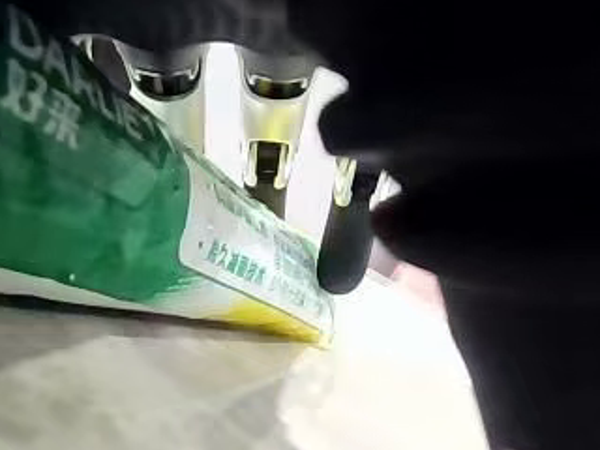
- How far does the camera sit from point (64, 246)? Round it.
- approx. 6 centimeters
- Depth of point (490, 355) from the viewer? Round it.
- approx. 5 centimeters
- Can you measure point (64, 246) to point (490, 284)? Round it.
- approx. 4 centimeters
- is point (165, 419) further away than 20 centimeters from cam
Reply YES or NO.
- NO
